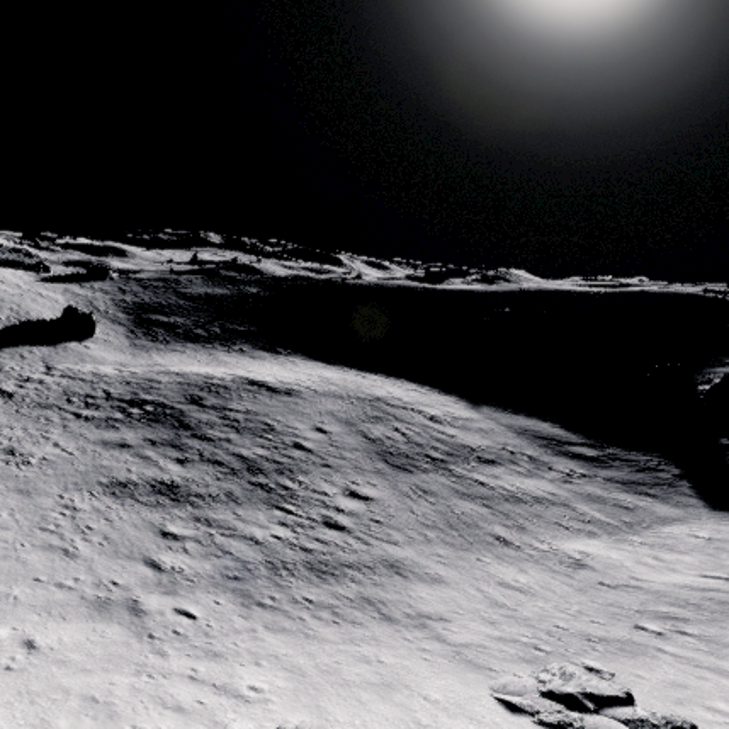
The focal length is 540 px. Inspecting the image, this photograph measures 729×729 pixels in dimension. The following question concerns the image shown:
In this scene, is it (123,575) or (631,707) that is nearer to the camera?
(631,707)

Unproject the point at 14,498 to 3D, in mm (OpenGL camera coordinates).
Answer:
(-12979, -4987, -18562)

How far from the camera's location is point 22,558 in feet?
48.6

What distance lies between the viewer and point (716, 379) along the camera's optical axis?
1664 inches

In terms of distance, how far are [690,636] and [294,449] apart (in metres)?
18.0

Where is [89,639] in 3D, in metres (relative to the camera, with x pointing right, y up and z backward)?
(-6.54, -6.54, -11.68)

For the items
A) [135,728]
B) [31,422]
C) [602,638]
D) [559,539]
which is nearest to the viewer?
[135,728]

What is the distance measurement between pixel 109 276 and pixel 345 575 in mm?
66781

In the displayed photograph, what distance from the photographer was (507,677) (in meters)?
12.2

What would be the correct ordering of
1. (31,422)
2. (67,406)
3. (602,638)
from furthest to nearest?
(67,406), (31,422), (602,638)

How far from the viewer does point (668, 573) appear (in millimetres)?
19762

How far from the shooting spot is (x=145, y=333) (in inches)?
2089

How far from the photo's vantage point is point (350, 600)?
15.6 m

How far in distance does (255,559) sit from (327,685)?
6.71m

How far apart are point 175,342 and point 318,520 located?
36824mm

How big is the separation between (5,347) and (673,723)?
4552 centimetres

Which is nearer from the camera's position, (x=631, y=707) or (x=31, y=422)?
(x=631, y=707)

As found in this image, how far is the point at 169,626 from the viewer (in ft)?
42.3

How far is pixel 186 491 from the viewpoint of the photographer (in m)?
21.5

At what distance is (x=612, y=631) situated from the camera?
49.5 feet

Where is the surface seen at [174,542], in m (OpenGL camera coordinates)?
(-6.51, -6.12, -17.42)

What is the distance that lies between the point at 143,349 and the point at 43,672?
4141 cm

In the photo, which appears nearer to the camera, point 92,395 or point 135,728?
point 135,728
